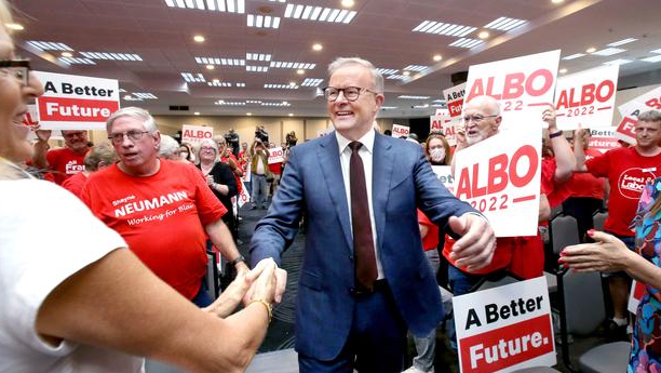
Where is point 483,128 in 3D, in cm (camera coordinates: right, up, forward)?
(100, 38, 235)

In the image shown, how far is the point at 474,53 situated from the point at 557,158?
8.97 m

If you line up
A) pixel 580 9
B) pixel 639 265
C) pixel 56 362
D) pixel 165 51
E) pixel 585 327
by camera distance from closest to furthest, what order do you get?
pixel 56 362, pixel 639 265, pixel 585 327, pixel 580 9, pixel 165 51

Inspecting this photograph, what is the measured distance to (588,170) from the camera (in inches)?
138

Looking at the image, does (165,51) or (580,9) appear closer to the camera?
(580,9)

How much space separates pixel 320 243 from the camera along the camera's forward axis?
58.5 inches

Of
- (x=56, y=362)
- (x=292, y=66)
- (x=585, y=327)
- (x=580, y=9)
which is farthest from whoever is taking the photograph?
(x=292, y=66)

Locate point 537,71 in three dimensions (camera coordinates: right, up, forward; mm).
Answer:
(1340, 741, 2316)

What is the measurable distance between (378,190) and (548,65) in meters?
1.60

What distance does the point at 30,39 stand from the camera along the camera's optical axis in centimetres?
877

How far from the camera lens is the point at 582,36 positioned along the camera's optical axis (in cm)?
870

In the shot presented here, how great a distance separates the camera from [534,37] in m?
8.63

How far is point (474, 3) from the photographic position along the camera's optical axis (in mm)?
6926

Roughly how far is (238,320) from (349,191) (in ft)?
2.99

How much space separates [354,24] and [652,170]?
648 centimetres

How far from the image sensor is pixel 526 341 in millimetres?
1866

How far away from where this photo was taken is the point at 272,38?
9038mm

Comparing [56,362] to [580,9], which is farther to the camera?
[580,9]

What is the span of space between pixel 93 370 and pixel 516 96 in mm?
2593

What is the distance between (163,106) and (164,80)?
16.6 ft

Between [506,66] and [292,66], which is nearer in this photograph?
[506,66]

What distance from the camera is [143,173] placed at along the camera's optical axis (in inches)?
86.1

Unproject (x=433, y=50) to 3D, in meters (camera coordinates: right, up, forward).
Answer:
(2.94, 3.87, 10.24)
